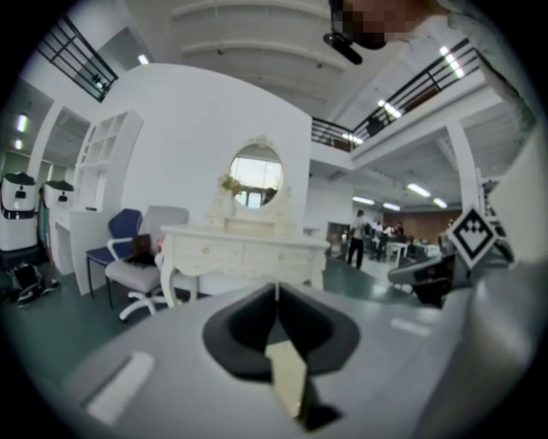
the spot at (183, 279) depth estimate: 3.2 ft.
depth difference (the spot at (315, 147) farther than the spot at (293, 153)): 5.0 ft.
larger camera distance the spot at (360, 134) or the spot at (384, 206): The spot at (384, 206).
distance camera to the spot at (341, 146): 9.7 ft.
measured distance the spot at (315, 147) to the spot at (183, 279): 10.7 ft.
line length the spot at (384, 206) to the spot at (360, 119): 13.0 ft.
